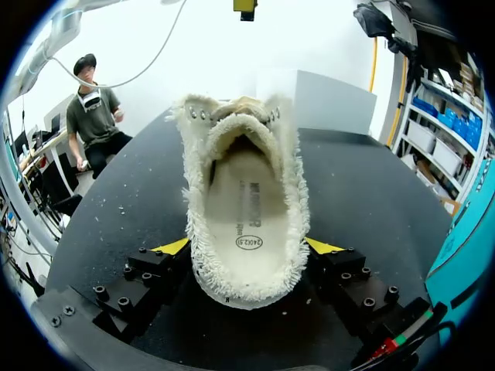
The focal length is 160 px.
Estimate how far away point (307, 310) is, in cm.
8.0
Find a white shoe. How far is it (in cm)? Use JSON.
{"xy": [246, 195], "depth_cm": 13.4}
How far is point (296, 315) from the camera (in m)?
0.078
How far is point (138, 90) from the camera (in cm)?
109.8
